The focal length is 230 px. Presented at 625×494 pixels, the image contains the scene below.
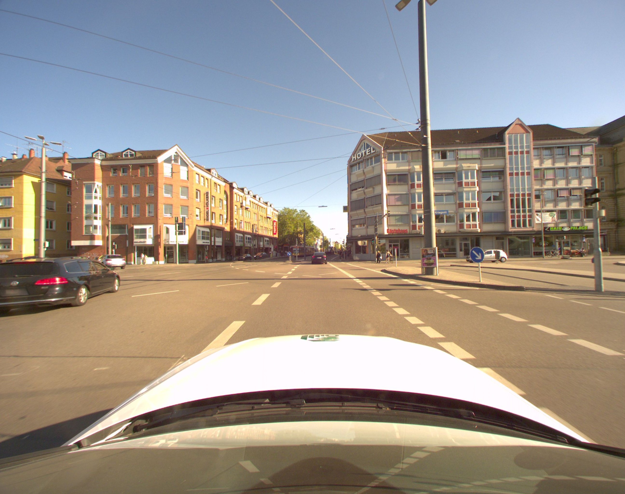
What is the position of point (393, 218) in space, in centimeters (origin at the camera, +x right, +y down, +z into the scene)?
(1110, -384, 3408)

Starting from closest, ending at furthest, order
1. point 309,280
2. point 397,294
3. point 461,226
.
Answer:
point 397,294
point 309,280
point 461,226

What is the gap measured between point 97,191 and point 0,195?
15.5m

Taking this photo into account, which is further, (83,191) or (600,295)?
(83,191)

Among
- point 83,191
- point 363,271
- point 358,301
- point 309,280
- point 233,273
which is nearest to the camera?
point 358,301

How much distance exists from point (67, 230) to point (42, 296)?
54277 millimetres

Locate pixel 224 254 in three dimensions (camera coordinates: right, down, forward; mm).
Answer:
(-20068, 1898, 50693)

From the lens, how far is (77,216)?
3706 cm

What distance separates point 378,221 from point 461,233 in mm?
11804

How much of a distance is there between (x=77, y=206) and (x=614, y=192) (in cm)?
8164

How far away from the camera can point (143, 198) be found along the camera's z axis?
3767cm

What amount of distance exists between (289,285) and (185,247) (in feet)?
136

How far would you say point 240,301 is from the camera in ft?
22.6

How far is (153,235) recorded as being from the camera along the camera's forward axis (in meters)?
37.3

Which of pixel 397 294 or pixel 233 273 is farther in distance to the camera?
pixel 233 273

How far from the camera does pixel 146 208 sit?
37.7 m

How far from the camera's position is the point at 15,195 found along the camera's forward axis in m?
37.2

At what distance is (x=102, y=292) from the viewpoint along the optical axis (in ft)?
26.4

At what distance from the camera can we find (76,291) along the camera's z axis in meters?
6.61

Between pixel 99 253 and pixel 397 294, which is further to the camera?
pixel 99 253

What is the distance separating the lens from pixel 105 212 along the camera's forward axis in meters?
37.9

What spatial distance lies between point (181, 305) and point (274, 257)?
157ft

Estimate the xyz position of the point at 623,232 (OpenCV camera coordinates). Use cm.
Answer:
(4374, -190, 3339)
